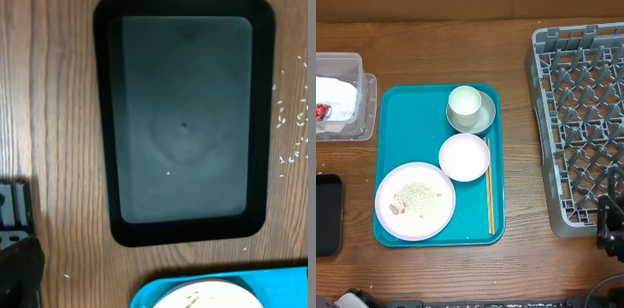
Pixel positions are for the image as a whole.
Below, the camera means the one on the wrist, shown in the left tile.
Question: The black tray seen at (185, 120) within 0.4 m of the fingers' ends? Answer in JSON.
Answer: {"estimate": true}

